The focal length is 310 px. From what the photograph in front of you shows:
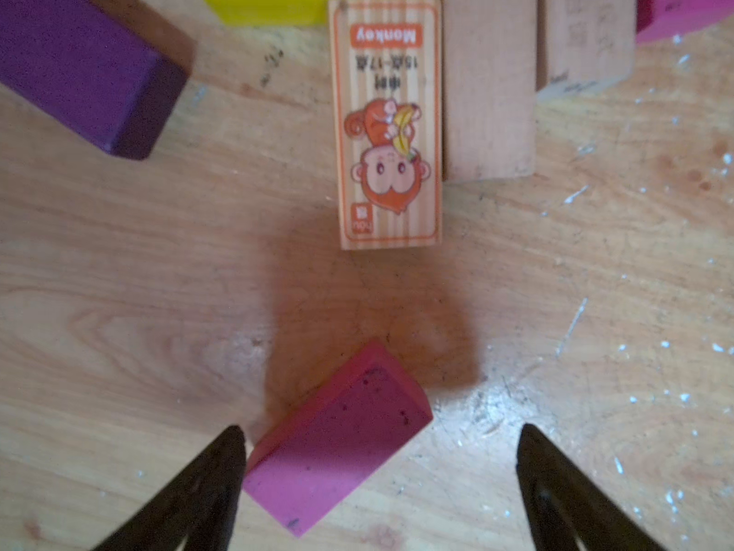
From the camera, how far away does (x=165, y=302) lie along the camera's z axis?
0.11 m

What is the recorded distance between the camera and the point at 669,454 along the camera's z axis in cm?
11.6

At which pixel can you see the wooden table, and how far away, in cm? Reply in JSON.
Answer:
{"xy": [77, 310], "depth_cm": 10.6}

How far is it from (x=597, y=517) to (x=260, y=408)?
99 millimetres

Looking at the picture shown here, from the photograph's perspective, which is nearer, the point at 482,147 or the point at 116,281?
the point at 482,147

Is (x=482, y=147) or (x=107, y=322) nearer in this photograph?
(x=482, y=147)

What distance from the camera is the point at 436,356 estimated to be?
0.356ft

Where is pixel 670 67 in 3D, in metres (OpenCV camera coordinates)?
(0.095, -0.061, 0.090)

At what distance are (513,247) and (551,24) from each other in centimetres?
5.8

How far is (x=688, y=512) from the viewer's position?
0.12 meters

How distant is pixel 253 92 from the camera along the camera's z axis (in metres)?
0.09

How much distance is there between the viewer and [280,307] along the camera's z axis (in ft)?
0.35

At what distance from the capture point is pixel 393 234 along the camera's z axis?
8.6 cm

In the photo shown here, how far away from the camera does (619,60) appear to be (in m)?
0.08

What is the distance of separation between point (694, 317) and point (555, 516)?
8.6 cm

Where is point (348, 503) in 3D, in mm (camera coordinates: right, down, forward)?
(-6, 81, 120)

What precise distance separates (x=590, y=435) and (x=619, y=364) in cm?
2.8
